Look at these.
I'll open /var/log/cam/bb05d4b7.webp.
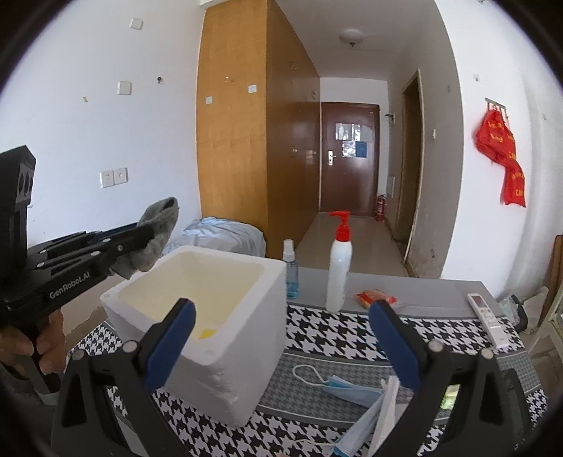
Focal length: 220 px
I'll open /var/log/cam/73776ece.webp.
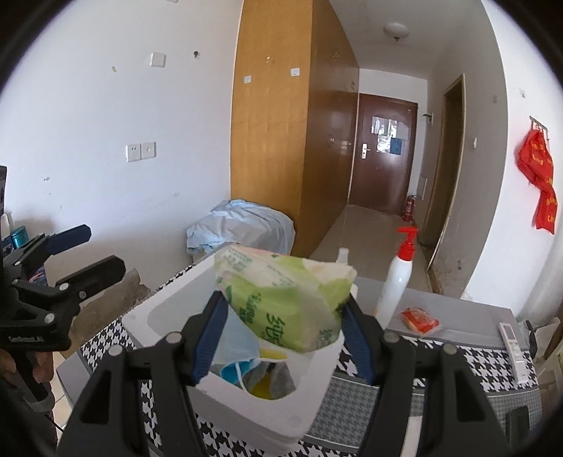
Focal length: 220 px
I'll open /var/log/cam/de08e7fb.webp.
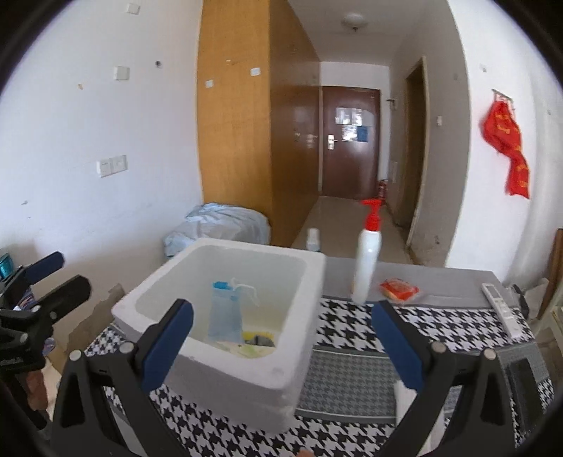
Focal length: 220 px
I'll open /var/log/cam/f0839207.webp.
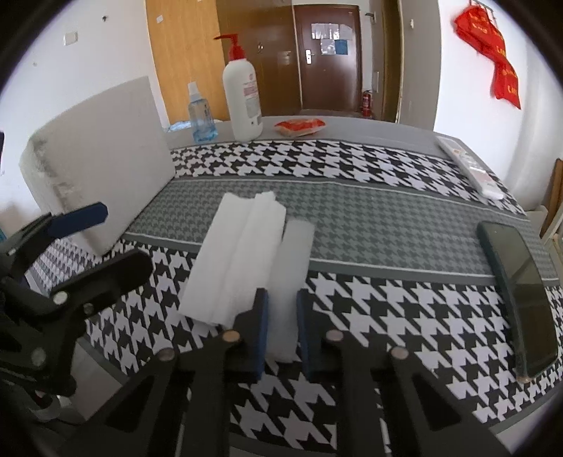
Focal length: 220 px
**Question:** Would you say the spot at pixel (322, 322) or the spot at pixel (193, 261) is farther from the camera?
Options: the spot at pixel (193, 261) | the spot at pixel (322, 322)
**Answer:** the spot at pixel (193, 261)

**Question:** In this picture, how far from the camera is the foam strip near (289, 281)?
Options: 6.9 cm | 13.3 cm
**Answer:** 13.3 cm

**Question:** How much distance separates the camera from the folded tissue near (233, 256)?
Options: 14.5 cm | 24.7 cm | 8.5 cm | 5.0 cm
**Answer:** 14.5 cm

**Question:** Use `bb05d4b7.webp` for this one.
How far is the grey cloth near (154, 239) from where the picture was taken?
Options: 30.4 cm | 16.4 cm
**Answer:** 16.4 cm

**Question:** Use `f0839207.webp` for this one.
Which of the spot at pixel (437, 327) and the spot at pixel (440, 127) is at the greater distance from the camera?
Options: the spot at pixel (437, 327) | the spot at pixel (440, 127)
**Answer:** the spot at pixel (440, 127)

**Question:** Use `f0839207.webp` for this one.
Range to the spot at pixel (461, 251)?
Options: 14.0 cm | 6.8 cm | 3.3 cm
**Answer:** 14.0 cm

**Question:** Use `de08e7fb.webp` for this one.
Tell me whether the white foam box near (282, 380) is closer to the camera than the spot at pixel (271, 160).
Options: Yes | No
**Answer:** Yes

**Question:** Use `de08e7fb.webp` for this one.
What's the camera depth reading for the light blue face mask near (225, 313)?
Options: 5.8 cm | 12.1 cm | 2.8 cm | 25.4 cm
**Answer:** 25.4 cm

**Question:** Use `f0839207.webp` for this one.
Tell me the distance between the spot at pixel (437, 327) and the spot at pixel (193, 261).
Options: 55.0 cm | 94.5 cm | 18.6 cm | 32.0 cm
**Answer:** 18.6 cm

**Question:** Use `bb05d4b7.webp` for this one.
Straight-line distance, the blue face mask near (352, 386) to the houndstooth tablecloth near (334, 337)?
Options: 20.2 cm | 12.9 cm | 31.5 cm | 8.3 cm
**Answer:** 12.9 cm

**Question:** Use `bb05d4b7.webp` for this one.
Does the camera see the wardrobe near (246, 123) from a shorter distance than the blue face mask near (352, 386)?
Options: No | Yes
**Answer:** No

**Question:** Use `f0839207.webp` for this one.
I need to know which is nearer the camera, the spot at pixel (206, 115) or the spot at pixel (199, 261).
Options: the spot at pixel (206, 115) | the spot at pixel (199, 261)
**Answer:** the spot at pixel (199, 261)

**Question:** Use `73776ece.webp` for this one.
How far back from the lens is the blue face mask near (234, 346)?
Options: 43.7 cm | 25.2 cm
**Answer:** 25.2 cm

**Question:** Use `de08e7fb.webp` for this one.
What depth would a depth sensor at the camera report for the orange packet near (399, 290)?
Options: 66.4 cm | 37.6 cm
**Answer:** 37.6 cm

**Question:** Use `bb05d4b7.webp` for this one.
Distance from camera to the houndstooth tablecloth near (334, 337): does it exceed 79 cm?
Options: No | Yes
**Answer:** No

